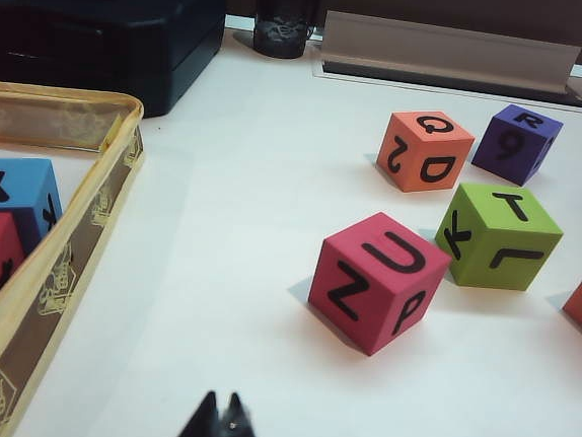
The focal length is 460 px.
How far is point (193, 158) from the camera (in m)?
0.40
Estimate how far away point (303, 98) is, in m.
0.53
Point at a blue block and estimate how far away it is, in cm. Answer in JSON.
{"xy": [19, 187], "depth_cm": 25.3}
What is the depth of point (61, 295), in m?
0.24
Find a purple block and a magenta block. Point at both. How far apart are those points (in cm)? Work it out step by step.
Purple block: at (519, 136), depth ≈ 41.1 cm
Magenta block: at (377, 276), depth ≈ 23.2 cm
Offset across the image ≈ 19.9 cm
Depth offset = 41.1 - 23.2 = 17.9 cm
Straight-line distance = √(offset across the image² + depth offset²) = √(19.9² + 17.9²) = 26.8 cm
